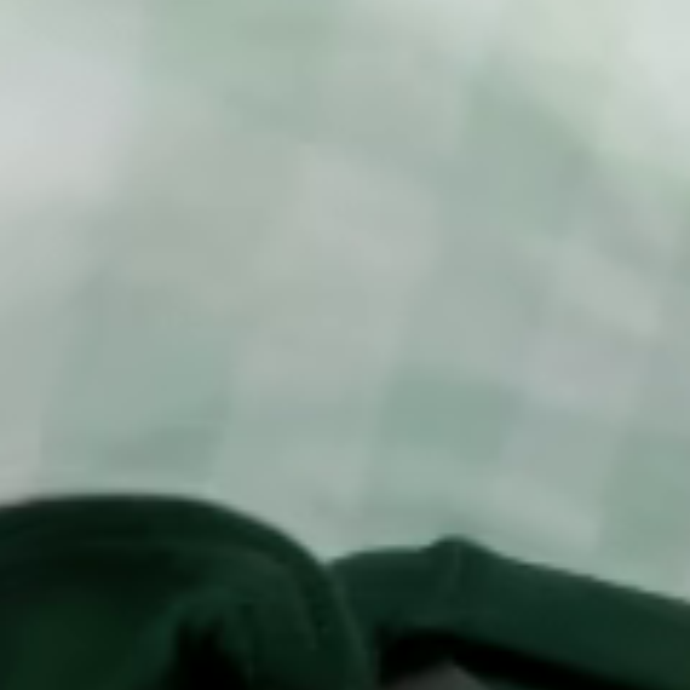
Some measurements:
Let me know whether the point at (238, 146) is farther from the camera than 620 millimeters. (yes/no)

No

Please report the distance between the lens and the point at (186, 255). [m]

0.281 meters

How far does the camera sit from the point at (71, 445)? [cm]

27.4 centimeters

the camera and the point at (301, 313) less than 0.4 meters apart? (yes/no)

Yes

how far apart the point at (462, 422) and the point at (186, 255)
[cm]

8.2 centimeters

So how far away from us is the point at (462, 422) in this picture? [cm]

32.5 centimeters

